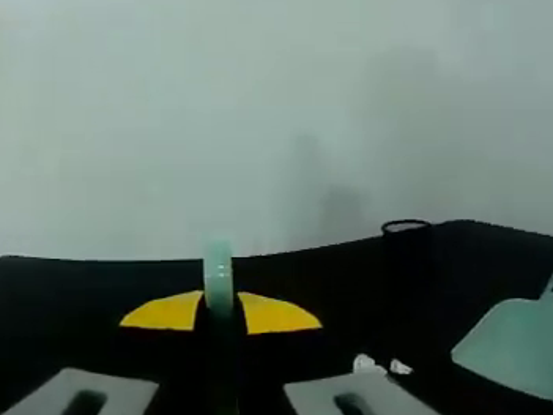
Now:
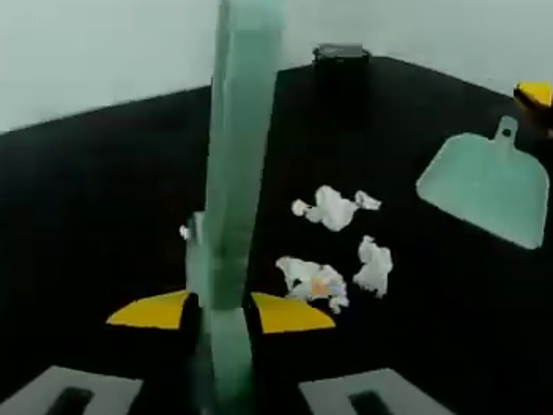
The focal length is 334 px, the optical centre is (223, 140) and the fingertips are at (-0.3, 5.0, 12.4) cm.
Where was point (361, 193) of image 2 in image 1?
[396, 361]
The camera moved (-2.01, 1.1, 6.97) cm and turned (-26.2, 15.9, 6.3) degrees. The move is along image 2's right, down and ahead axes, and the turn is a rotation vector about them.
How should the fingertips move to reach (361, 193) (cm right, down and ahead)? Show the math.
Match in image 1: (396, 361)
Lens distortion: too large to triangulate
Depth by eye ~ 28.2 cm
Right of the camera ~ 12.5 cm
Down from the camera ~ 4.8 cm
Offset = (right, down, depth) - fingertips = (12.5, 4.8, 28.2) - (-0.3, 5.0, 12.4) = (12.8, -0.2, 15.8) cm
Would the fingertips close on that exact spot? no
